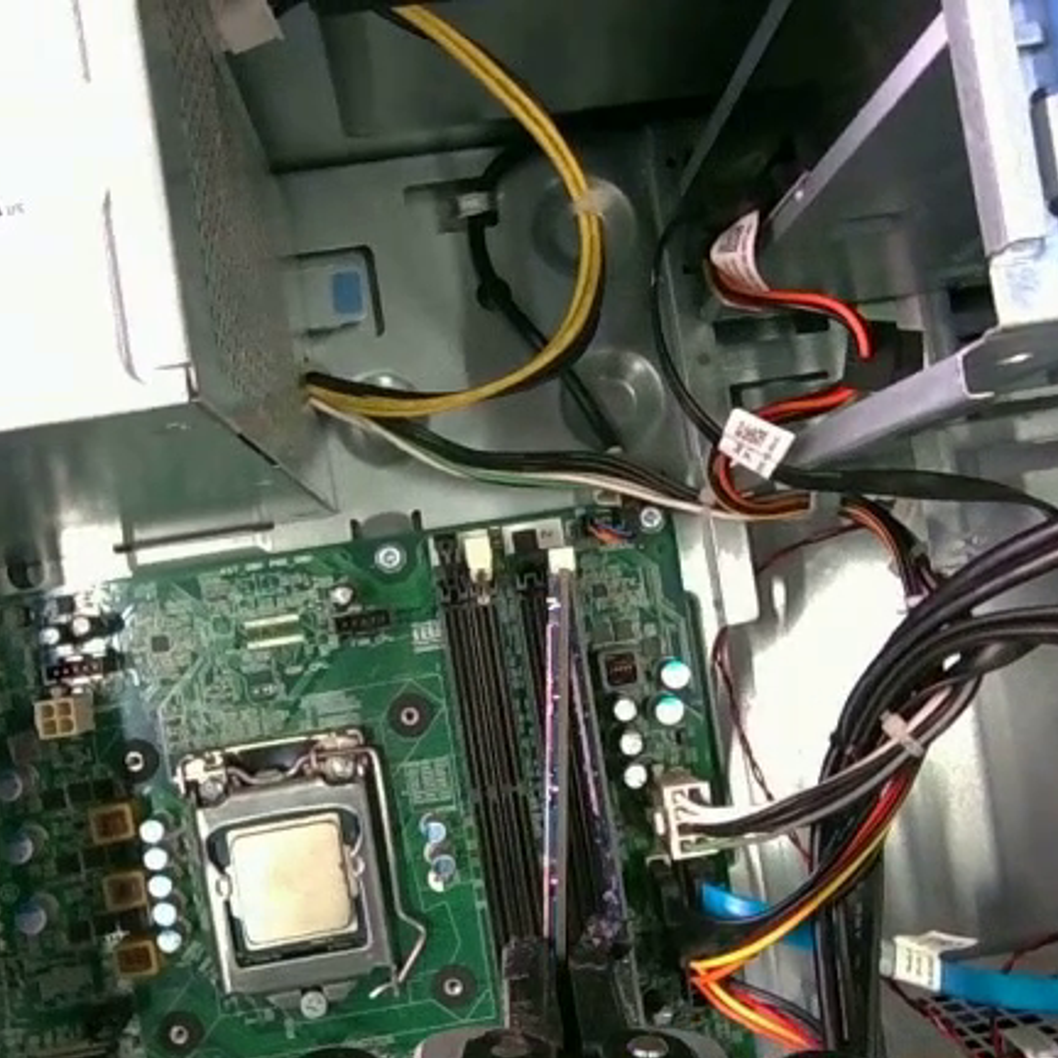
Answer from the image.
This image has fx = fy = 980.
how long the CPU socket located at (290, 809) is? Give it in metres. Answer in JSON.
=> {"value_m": 0.066}
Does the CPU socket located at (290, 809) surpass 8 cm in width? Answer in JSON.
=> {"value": false}
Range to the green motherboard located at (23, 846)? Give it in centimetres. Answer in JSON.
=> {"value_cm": 25.6}
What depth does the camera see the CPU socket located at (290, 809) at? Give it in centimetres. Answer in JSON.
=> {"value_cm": 25.8}
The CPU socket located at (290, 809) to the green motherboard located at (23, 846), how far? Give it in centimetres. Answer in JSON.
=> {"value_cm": 7.2}
